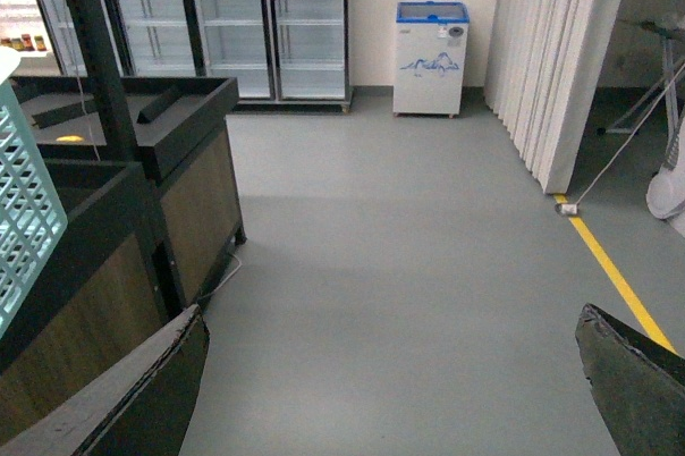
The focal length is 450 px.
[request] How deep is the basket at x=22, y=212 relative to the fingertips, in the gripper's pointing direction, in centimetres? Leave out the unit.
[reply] 26.4
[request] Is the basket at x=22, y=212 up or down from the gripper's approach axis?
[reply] down
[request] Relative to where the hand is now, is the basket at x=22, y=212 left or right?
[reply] left
